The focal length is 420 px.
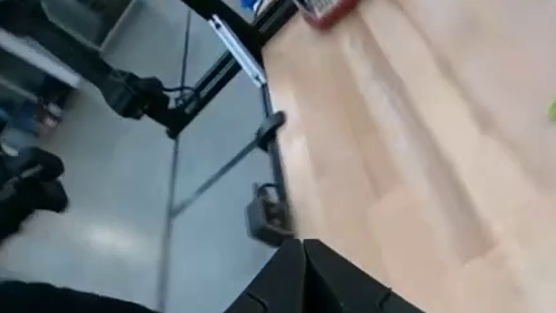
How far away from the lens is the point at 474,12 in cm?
44.8

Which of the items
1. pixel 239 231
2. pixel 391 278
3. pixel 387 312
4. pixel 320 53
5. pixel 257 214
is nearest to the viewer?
pixel 387 312

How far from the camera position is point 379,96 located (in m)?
0.496

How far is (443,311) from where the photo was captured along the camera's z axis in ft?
1.048

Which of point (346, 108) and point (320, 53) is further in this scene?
point (320, 53)

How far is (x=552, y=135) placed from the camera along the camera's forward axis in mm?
327

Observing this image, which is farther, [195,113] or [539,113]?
[195,113]

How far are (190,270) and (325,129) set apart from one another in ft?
6.177

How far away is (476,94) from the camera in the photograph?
15.67 inches

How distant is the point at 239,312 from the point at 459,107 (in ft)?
1.275

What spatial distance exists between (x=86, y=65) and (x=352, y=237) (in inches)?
23.39

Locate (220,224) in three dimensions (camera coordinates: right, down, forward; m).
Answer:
(-0.314, 0.367, 2.242)

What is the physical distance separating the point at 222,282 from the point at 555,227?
71.87 inches

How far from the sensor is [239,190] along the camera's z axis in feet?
7.417

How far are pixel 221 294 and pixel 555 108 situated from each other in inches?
71.46

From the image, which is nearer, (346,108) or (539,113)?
(539,113)

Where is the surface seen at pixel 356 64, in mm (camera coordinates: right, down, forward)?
(102, -119, 562)

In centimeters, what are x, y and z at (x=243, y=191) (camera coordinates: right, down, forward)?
(-18.5, 18.9, 222.3)

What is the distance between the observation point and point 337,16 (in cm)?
64.2

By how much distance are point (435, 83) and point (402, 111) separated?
0.042 meters

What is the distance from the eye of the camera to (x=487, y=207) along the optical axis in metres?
0.336

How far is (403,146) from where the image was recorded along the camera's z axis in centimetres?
43.2

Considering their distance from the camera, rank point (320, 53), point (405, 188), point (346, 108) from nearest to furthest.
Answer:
point (405, 188), point (346, 108), point (320, 53)
